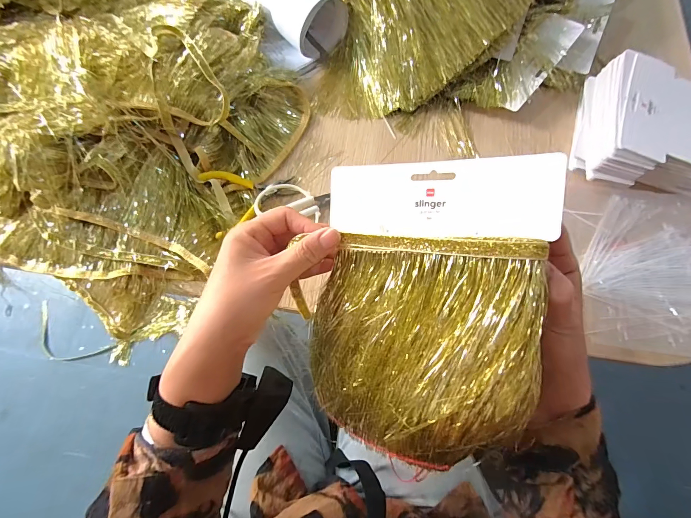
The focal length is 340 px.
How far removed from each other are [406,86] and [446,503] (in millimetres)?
577

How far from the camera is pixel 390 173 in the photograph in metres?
0.262

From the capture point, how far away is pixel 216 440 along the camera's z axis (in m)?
0.265

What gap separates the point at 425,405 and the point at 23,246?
44.9 cm

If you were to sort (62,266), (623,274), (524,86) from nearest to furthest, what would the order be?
(62,266) → (623,274) → (524,86)

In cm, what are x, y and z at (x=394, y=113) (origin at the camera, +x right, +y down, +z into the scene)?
(6.8, -20.2, 46.6)

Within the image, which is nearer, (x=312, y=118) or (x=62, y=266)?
(x=62, y=266)

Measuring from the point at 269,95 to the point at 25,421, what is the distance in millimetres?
1173

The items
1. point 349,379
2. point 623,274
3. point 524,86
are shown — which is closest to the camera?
point 349,379

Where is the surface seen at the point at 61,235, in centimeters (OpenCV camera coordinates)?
(-30.7, -2.6, 36.3)

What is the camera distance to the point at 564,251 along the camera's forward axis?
254mm

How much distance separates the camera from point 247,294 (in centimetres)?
24.0

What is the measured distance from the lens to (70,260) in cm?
36.6

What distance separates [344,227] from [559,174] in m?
0.151

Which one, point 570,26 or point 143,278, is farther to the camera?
point 570,26

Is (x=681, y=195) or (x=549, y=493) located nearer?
(x=549, y=493)

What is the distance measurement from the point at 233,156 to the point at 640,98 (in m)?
0.518

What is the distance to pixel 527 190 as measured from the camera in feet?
0.707

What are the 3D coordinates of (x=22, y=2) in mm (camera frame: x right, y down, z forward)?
(-449, -357, 466)

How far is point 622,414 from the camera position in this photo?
1426 millimetres

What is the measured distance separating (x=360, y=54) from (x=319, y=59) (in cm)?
6.6

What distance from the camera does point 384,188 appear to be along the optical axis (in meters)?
0.265

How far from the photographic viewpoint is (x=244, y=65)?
43.9 cm
